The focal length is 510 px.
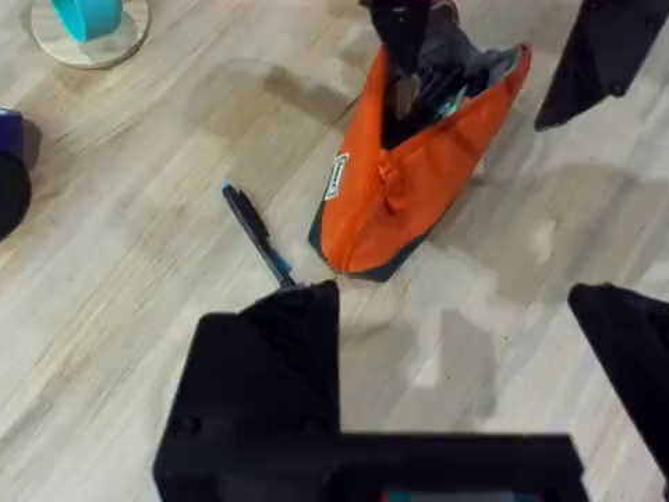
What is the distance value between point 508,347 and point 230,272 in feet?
0.774

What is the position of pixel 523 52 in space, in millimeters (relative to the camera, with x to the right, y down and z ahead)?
(144, -151, 387)

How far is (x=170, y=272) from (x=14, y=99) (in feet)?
0.684

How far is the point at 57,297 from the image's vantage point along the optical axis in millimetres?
406

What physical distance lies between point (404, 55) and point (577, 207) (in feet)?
0.711

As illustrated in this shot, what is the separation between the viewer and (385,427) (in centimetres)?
39.6

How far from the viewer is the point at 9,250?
413mm

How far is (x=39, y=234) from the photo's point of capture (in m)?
0.417

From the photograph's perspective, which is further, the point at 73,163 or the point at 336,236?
the point at 73,163

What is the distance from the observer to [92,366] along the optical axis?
39.5cm

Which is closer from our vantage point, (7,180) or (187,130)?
(7,180)

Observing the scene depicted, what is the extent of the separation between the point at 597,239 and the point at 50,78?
0.499 metres

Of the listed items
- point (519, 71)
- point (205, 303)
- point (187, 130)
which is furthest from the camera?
point (187, 130)

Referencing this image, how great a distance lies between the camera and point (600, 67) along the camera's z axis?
0.896ft

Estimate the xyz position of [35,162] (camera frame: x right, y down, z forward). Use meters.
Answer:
(-0.252, -0.074, 0.431)

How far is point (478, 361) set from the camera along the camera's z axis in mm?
411

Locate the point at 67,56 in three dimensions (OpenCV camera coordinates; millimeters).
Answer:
(-232, -169, 447)

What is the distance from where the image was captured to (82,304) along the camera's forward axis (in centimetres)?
40.5

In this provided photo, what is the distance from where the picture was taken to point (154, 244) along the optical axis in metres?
0.420

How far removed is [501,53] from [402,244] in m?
0.182

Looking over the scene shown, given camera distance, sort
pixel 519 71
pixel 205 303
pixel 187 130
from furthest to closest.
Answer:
pixel 187 130, pixel 205 303, pixel 519 71

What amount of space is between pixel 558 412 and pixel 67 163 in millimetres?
454

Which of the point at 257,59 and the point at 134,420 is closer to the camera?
the point at 134,420
